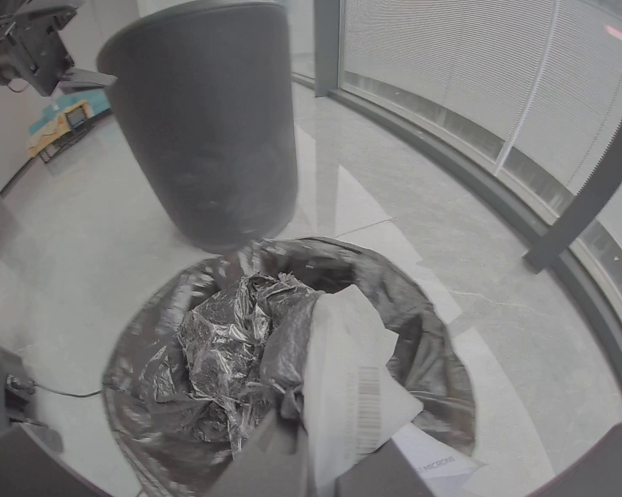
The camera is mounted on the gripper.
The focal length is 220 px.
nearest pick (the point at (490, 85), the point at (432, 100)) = The point at (490, 85).
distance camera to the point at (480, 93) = 50.1cm.
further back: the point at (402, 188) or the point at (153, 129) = The point at (402, 188).
